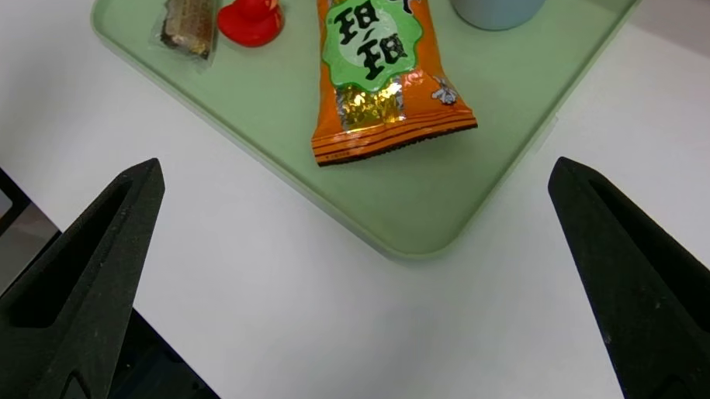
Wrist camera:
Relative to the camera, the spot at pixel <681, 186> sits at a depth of 32.1 cm.
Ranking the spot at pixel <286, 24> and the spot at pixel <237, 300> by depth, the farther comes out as the spot at pixel <286, 24>.
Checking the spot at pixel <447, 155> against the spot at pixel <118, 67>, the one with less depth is the spot at pixel <447, 155>.
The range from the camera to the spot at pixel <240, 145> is 37.3 cm.
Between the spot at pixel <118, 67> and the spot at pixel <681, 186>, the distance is 43.1 cm.
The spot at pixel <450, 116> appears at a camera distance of 32.8 cm.
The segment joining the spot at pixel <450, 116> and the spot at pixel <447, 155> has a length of 3.1 cm.
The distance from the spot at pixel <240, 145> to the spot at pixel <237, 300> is 11.5 cm.
